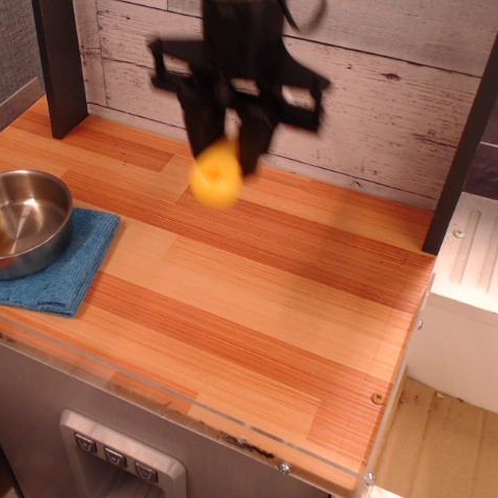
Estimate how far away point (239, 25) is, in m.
0.303
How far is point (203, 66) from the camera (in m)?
0.333
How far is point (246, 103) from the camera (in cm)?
34.2
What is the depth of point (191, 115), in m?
0.355
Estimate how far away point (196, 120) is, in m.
0.356
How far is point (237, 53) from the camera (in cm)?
31.5
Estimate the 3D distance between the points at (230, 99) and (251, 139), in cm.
2.5
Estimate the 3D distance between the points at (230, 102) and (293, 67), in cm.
3.8
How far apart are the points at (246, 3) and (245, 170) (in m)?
0.103
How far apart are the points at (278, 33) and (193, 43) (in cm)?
4.7
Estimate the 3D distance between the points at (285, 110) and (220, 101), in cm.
3.8
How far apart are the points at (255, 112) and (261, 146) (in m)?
0.022
